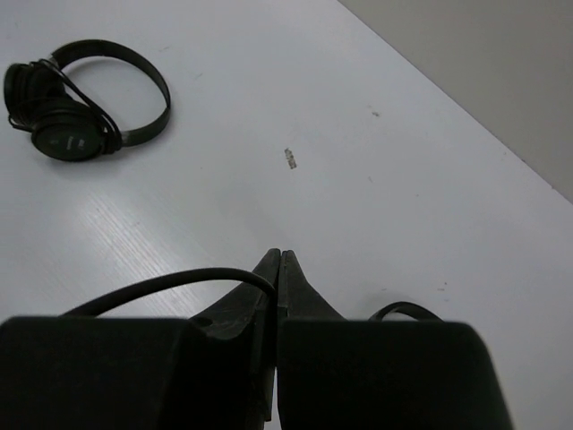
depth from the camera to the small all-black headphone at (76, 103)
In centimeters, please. 36.0 cm
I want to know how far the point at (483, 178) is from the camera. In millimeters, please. 537 mm
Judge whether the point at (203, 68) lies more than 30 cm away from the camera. yes
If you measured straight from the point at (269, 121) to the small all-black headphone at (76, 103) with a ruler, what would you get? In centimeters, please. 22.8 cm
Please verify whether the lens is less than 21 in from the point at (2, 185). yes
